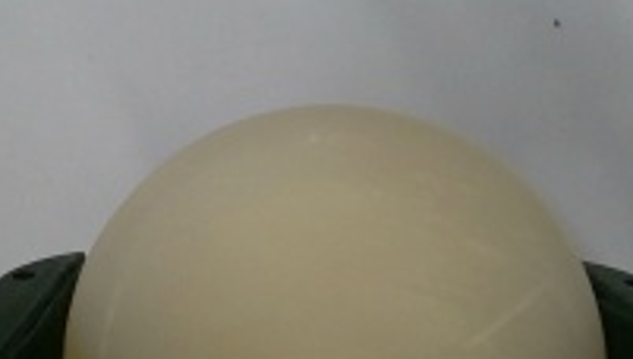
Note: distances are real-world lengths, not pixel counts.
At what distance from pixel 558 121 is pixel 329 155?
101 millimetres

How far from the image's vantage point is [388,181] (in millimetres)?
77

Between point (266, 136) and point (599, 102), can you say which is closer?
point (266, 136)

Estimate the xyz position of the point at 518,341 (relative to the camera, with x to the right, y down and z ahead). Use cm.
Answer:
(2.2, 1.8, 7.6)

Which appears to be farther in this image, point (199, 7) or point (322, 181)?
point (199, 7)

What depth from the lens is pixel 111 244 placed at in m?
0.08

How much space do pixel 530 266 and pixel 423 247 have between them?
0.01 m

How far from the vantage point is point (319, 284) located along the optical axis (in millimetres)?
73

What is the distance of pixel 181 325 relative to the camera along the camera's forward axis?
0.07 m

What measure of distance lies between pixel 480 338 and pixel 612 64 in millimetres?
112

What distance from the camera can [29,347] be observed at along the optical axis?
70 millimetres

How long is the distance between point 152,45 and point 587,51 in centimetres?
10.1

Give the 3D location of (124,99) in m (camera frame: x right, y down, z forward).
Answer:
(-0.046, -0.019, 0.164)

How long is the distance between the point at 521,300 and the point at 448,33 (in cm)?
10.1

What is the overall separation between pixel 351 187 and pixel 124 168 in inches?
3.85

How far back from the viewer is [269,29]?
0.17 metres

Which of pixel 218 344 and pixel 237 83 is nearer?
pixel 218 344

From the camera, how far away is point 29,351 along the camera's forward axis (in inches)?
2.75

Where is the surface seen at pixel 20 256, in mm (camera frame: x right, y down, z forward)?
(-71, 18, 157)

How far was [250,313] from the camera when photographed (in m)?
0.07

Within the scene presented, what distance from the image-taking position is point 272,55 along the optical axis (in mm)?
166
